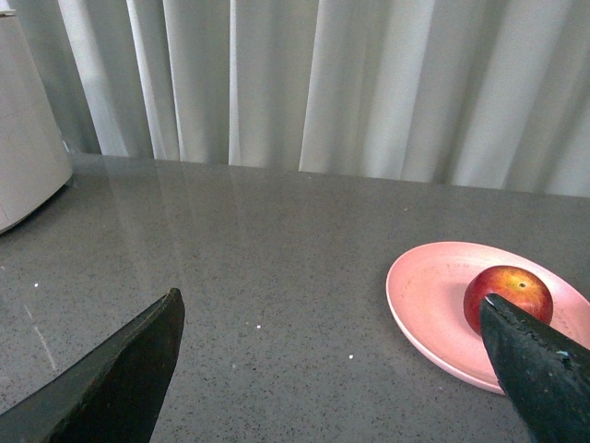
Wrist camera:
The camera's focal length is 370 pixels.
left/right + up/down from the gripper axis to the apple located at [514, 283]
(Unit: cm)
Aligning the claw with the apple located at [514, 283] in the gripper frame takes 21.0 centimeters to the right and 16.0 centimeters down.

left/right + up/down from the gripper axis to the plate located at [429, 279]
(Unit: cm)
It's 16.5 centimeters to the right and 22.5 centimeters down.

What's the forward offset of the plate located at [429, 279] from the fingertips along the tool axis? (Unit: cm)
Roughly 29.7 centimeters ahead of the tips.

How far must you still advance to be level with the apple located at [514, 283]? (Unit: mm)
The apple located at [514, 283] is 208 millimeters ahead.

